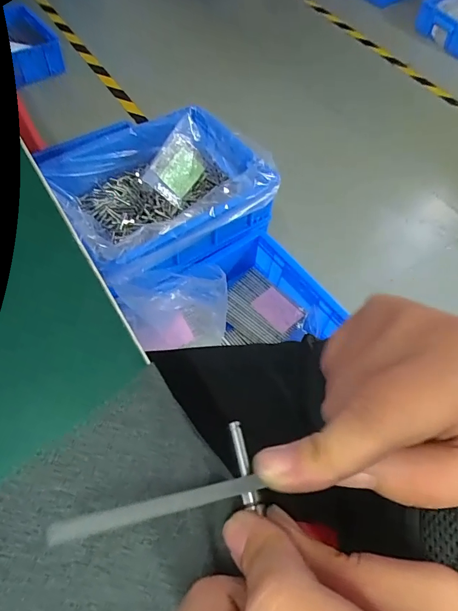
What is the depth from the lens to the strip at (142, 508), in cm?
12.4
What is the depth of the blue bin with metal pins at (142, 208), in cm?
85.3
